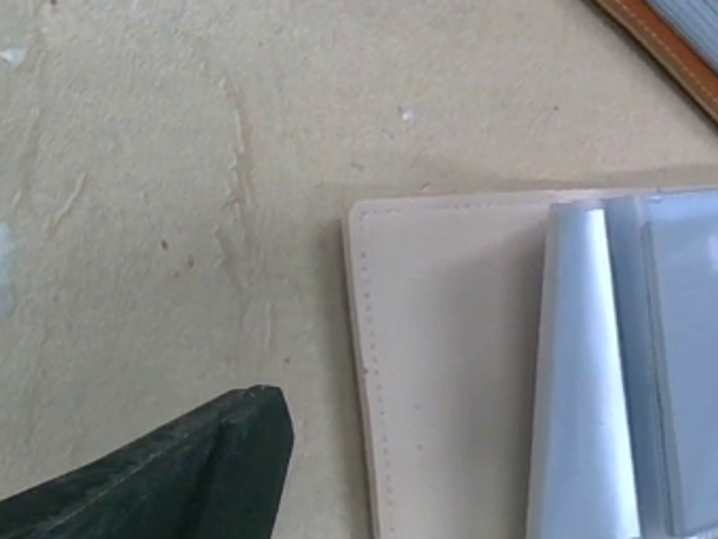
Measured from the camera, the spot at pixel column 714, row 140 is 0.268 m away.
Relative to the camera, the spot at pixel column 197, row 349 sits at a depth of 0.206 m.
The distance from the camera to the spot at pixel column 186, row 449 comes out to 0.118 m.
